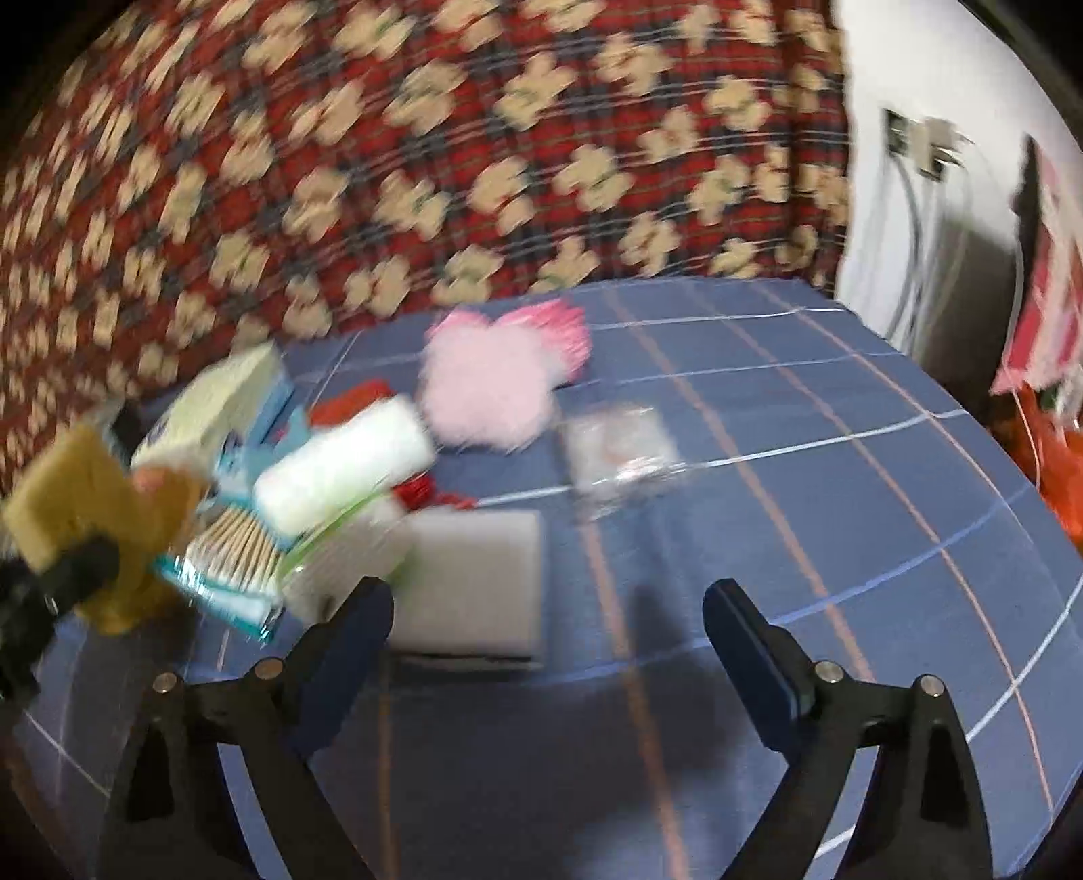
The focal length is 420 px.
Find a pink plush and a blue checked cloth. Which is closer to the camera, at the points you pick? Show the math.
Pink plush: pixel (487, 377), depth ≈ 20.8 cm
Blue checked cloth: pixel (870, 518), depth ≈ 16.7 cm
Comparison: 16.7 < 20.8
Closer: blue checked cloth
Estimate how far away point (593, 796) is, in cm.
10.1
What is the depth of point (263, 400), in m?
0.273
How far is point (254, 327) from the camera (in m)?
0.376
